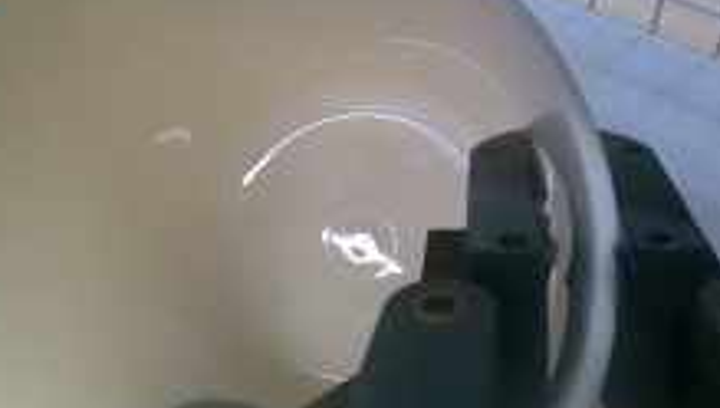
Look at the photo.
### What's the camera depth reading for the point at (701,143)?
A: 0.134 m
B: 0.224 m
B

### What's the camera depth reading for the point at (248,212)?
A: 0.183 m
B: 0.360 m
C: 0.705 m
A

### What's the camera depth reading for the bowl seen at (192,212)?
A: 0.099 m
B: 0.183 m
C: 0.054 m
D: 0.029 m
B

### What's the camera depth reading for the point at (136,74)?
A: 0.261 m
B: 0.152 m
B

